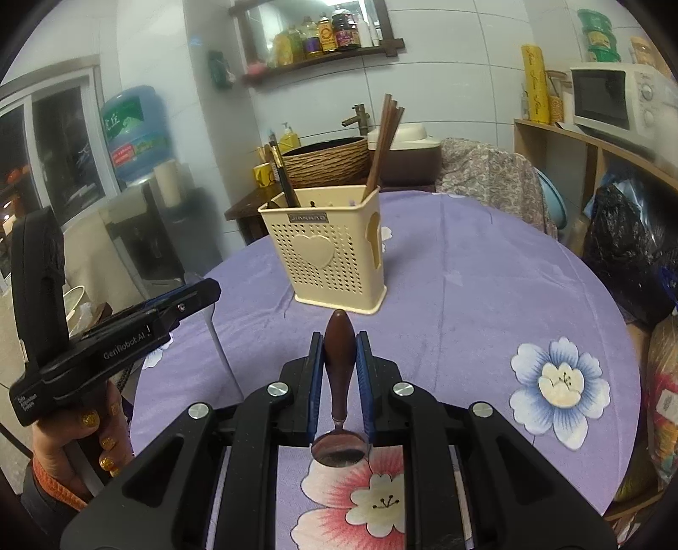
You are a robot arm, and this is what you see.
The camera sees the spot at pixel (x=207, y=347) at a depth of 0.341 metres.
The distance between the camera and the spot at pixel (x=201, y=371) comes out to 0.303 metres.
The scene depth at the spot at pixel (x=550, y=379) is 0.193 metres.
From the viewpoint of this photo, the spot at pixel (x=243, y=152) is 1.050 metres away.
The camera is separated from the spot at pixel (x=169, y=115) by 0.767 metres.
